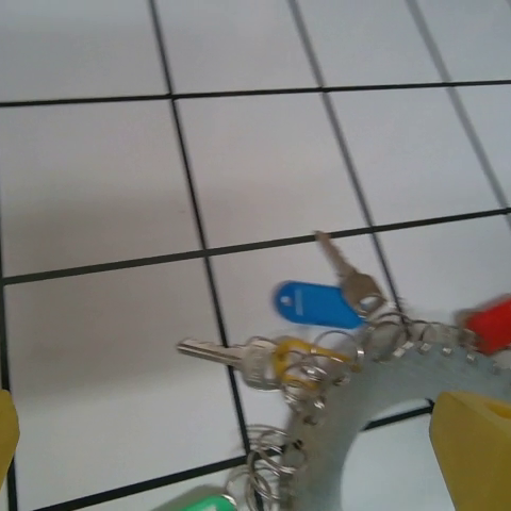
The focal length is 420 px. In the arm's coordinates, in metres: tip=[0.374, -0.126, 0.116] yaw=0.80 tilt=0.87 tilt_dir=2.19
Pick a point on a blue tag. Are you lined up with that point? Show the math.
Blue tag: at (301, 302)
Where the gripper would land if lowered straight down: (174, 420)
Offset right in the image ≈ 0.064 m
Offset up in the image ≈ 0.056 m
Image right, in the arm's axes = (cos(yaw), sin(yaw)) = (cos(0.80), sin(0.80)) = (0.697, 0.717)
Image up, in the arm's axes = (-sin(yaw), cos(yaw)) = (-0.717, 0.697)
Move = offset right * image right + offset up * image up = 0.064 * (0.697, 0.717) + 0.056 * (-0.717, 0.697) = (0.004, 0.085) m
New position = tip + move = (0.374, -0.126) + (0.004, 0.085) = (0.378, -0.041) m
Length of the move = sqrt(0.004^2 + 0.085^2) = 0.085 m
Lined up (within 0.02 m)? 0.085 >= 0.02, so no
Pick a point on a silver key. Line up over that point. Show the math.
Silver key: at (361, 292)
Where the gripper would land if lowered straight down: (174, 420)
Offset right in the image ≈ 0.099 m
Offset up in the image ≈ 0.065 m
Image right, in the arm's axes = (cos(yaw), sin(yaw)) = (cos(0.80), sin(0.80)) = (0.697, 0.717)
Image up, in the arm's axes = (-sin(yaw), cos(yaw)) = (-0.717, 0.697)
Move = offset right * image right + offset up * image up = 0.099 * (0.697, 0.717) + 0.065 * (-0.717, 0.697) = (0.022, 0.116) m
New position = tip + move = (0.374, -0.126) + (0.022, 0.116) = (0.396, -0.010) m
Length of the move = sqrt(0.022^2 + 0.116^2) = 0.118 m
Already lined up (within 0.02 m)? 0.118 >= 0.02, so no
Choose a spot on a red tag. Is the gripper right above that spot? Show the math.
Red tag: at (508, 322)
Where the gripper would land if lowered straight down: (174, 420)
Offset right in the image ≈ 0.182 m
Offset up in the image ≈ 0.050 m
Image right, in the arm's axes = (cos(yaw), sin(yaw)) = (cos(0.80), sin(0.80)) = (0.697, 0.717)
Image up, in the arm's axes = (-sin(yaw), cos(yaw)) = (-0.717, 0.697)
Move = offset right * image right + offset up * image up = 0.182 * (0.697, 0.717) + 0.050 * (-0.717, 0.697) = (0.091, 0.165) m
New position = tip + move = (0.374, -0.126) + (0.091, 0.165) = (0.465, 0.039) m
Length of the move = sqrt(0.091^2 + 0.165^2) = 0.188 m
Lined up (within 0.02 m)? 0.188 >= 0.02, so no
